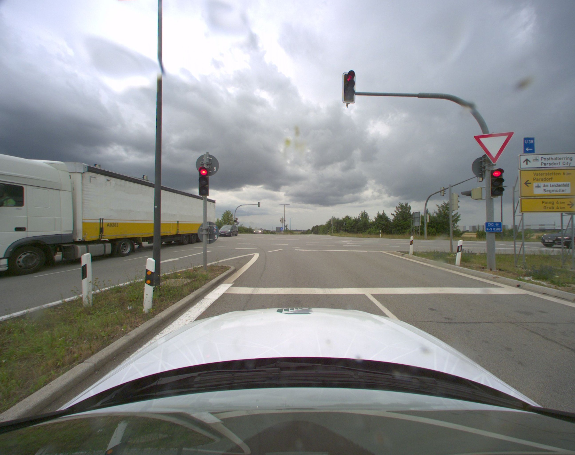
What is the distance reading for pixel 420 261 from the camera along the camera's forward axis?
9288 millimetres

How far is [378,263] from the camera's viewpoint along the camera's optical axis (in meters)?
9.01

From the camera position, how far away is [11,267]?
6.66m

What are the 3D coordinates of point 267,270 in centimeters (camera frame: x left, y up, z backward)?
(84, -152, -752)

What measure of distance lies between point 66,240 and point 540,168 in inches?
737

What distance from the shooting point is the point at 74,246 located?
9.10 meters

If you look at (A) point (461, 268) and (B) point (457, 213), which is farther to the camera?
(B) point (457, 213)

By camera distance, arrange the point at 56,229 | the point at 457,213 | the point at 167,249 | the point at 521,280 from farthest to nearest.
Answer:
the point at 457,213 > the point at 167,249 > the point at 56,229 > the point at 521,280

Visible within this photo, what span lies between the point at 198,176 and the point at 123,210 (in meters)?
6.82

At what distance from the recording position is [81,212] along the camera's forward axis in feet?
28.7

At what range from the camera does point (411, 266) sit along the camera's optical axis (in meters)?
8.40

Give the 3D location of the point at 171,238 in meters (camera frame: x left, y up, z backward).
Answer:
(9.06, -0.88, -16.26)

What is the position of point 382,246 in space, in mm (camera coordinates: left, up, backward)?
(-7181, -1552, -16933)

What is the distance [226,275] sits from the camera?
21.7 ft

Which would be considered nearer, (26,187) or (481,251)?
(26,187)

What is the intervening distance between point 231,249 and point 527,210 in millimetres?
14405

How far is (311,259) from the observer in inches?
401

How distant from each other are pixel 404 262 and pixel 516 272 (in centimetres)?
351

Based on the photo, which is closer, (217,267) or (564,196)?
(217,267)

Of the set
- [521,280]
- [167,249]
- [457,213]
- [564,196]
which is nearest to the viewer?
[521,280]

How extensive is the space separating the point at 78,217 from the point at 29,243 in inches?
70.9

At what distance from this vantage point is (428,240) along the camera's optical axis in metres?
24.9

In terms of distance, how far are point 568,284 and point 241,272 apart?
842cm
